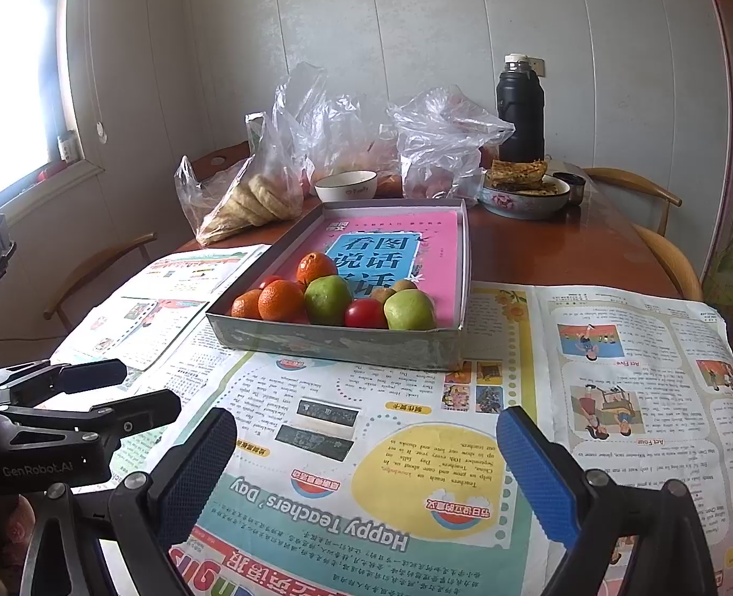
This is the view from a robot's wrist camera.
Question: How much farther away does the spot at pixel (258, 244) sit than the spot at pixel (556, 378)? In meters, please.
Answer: approximately 0.298 metres

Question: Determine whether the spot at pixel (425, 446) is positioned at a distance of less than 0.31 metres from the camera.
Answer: yep

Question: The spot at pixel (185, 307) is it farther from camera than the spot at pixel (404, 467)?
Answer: yep

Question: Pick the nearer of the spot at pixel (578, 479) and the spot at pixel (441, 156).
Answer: the spot at pixel (578, 479)

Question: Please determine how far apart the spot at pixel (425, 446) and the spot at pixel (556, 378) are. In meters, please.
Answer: approximately 0.114 metres

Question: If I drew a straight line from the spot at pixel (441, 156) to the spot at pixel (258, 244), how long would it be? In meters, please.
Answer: approximately 0.321 metres

